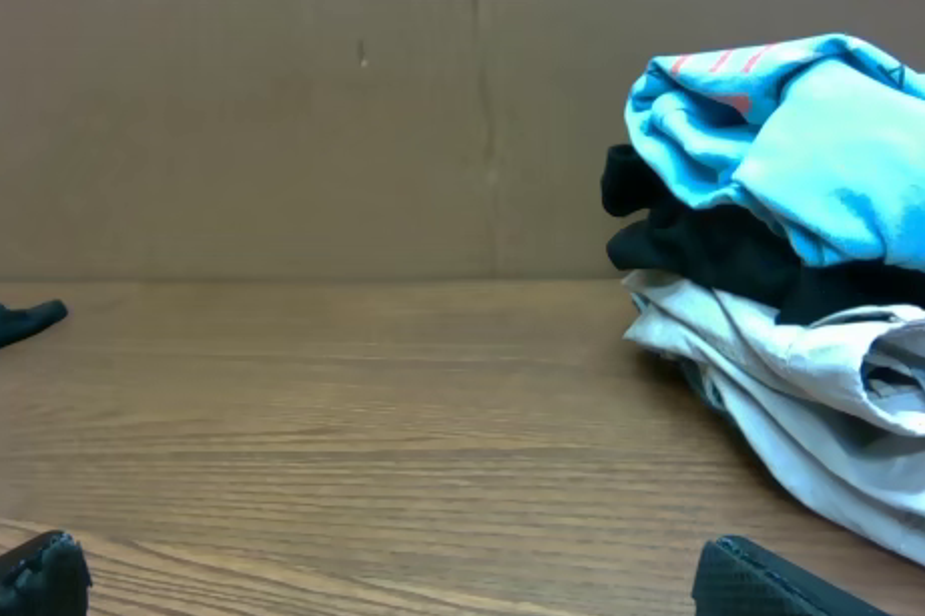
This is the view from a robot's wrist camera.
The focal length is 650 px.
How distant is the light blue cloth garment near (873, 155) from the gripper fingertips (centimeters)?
Close to 29.8 cm.
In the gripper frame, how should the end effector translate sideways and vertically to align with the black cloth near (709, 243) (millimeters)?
Move the gripper 177 mm right and 36 mm down.
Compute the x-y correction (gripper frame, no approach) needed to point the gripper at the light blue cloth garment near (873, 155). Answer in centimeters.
You'd move 20.7 cm right and 2.5 cm up.
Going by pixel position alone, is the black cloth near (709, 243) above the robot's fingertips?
Yes.
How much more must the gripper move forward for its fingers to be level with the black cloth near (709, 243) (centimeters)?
The black cloth near (709, 243) is 28.1 cm ahead.
